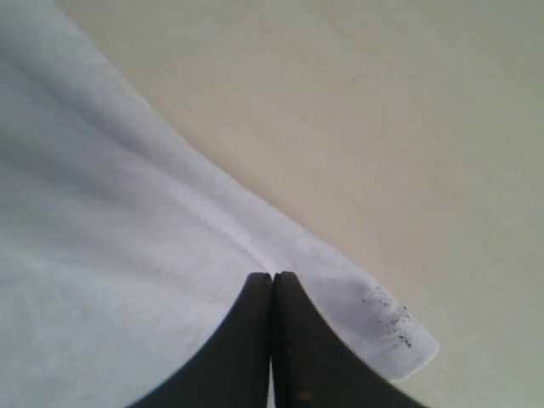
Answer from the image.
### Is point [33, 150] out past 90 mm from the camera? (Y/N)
Y

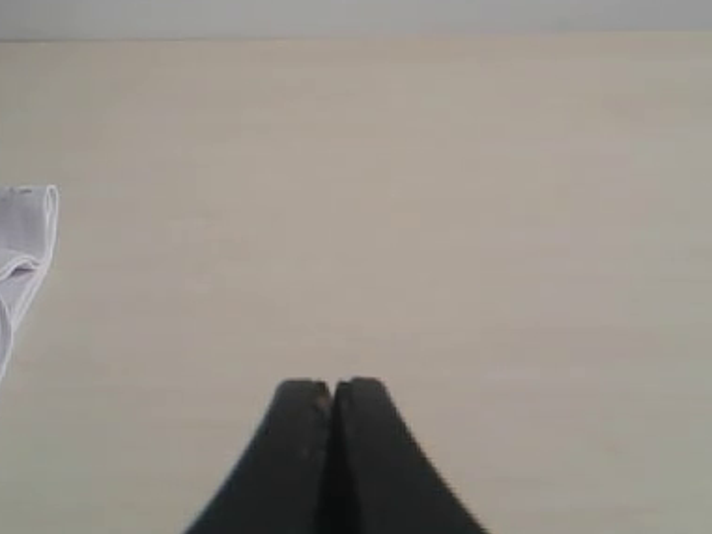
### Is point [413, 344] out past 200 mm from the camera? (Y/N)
Y

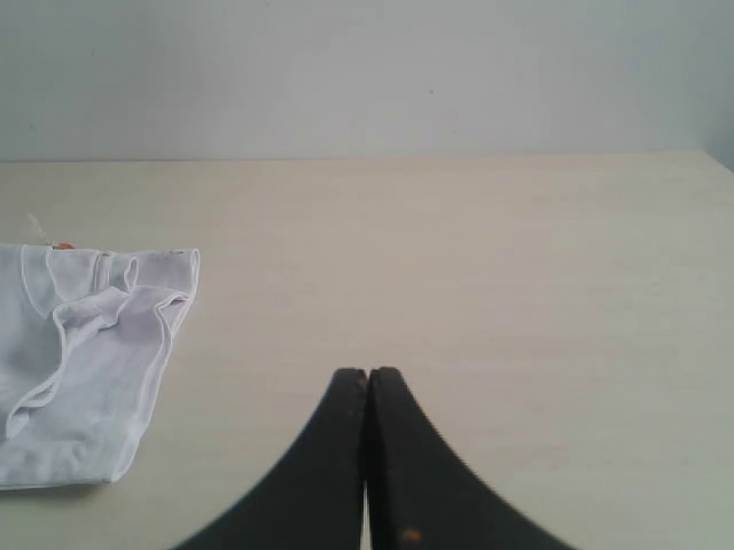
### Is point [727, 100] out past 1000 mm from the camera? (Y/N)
N

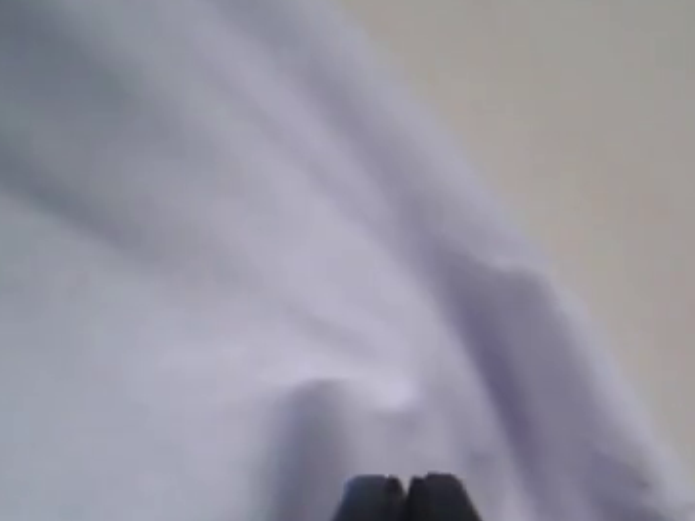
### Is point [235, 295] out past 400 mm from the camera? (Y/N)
N

